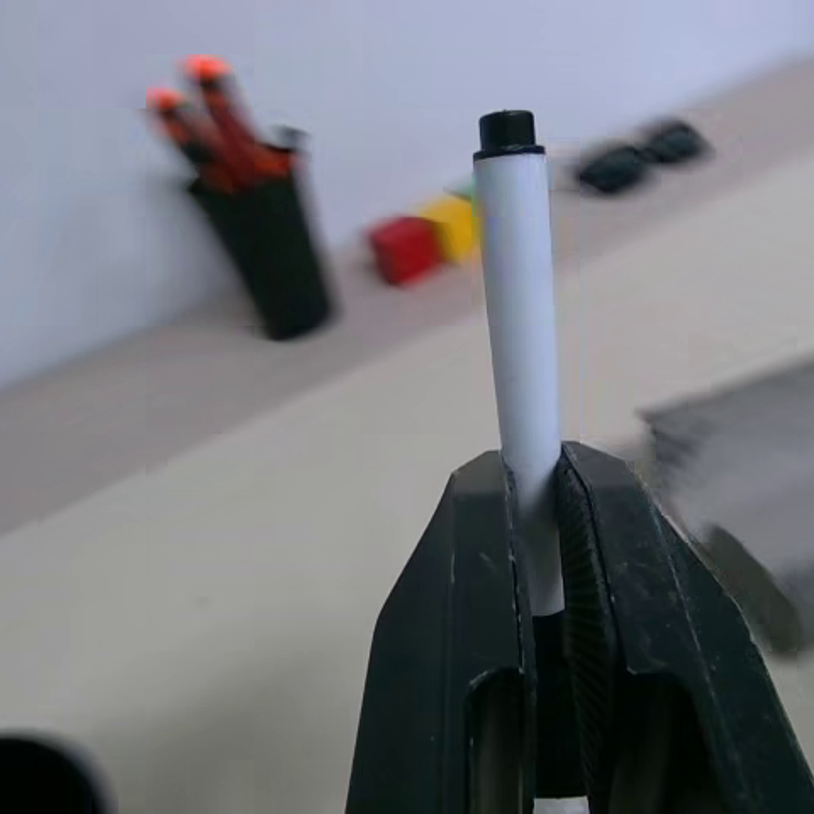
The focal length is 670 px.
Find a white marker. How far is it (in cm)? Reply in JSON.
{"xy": [511, 161], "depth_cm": 8.4}
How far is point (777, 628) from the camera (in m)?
0.24
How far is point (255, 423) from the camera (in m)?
0.43
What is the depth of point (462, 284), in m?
0.52
